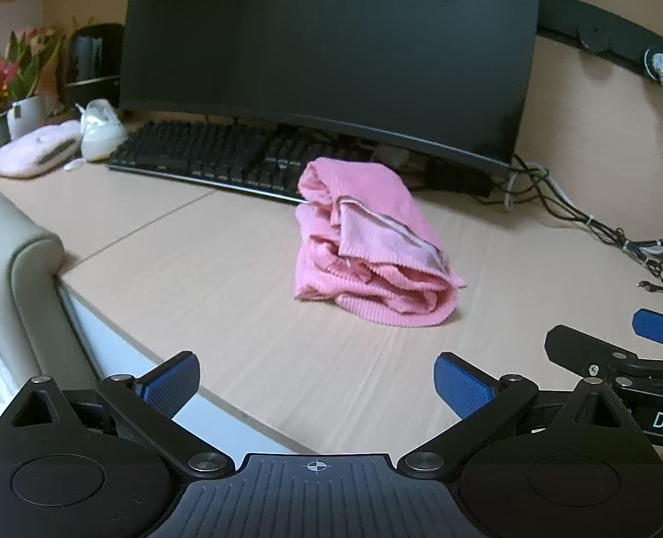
| the point at (65, 334) depth estimate (centimeters) | 33.6 |
| far object the point at (167, 137) vs the point at (387, 133) | point at (167, 137) |
| foreground pick, the point at (123, 137) vs the point at (574, 523) | point at (574, 523) |
| the point at (586, 102) depth beyond the point at (225, 288) (centimeters) | 12.8 |
| Euclidean distance the point at (225, 288) to the point at (123, 137) (centimeters) | 48.3 |
